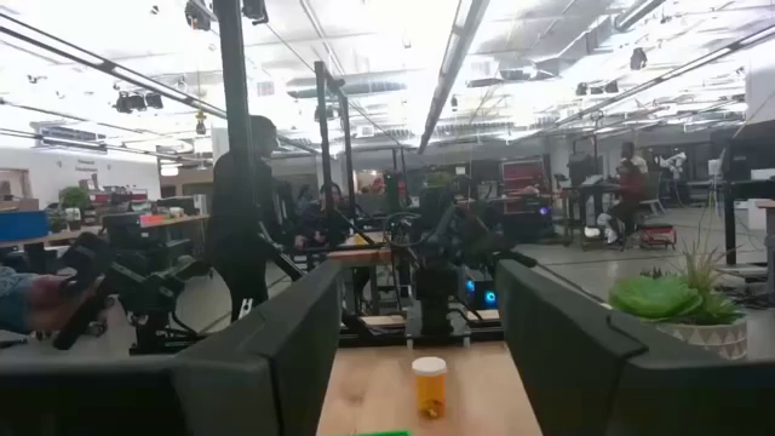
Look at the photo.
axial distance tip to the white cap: 0.32 m
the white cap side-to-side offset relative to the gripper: Right: 0.04 m
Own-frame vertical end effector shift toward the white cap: Down
